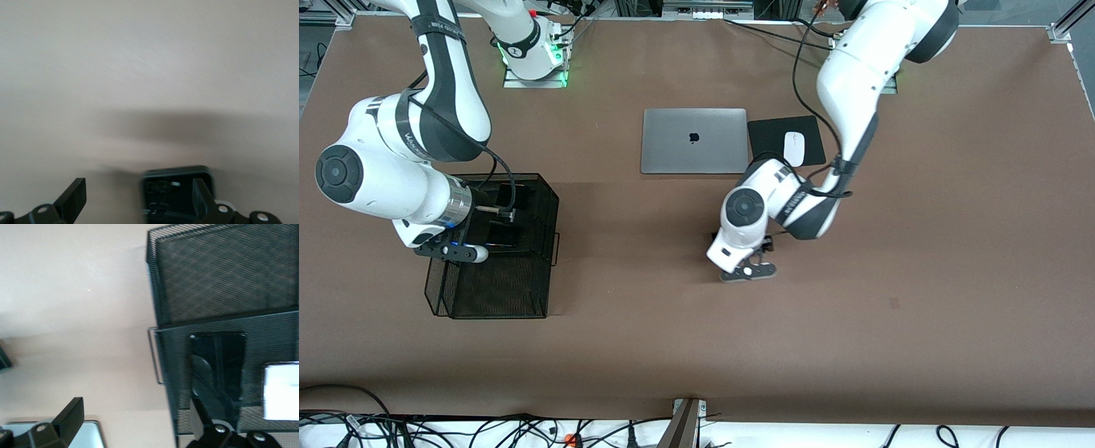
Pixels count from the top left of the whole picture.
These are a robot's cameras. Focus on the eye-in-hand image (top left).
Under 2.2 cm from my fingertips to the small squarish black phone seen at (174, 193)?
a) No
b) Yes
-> a)
